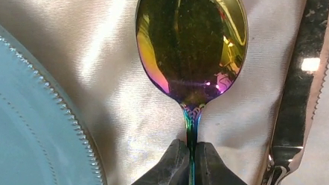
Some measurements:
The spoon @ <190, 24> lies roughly 6.6 centimeters from the fingertips.
